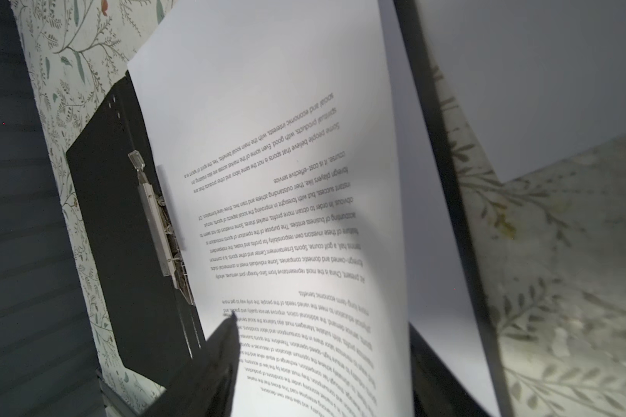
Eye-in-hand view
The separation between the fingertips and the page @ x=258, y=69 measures 12.5cm.
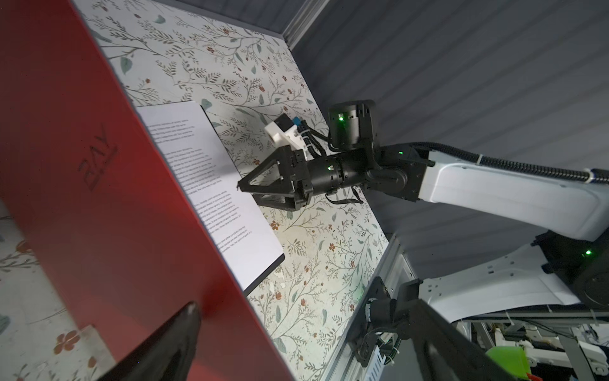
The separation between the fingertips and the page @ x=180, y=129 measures 35.8cm.
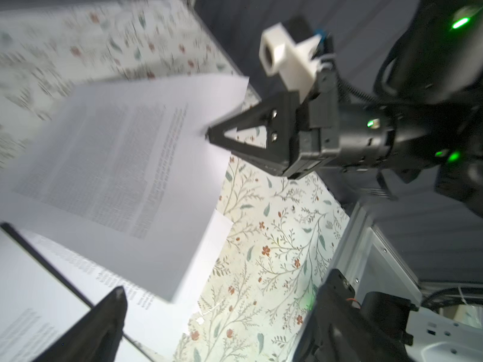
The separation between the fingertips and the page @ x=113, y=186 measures 18.2cm.
